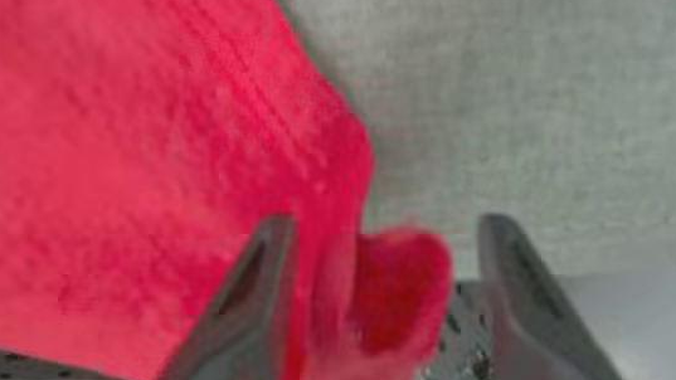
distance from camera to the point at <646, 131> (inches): 5
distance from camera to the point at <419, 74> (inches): 5
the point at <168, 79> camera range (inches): 5
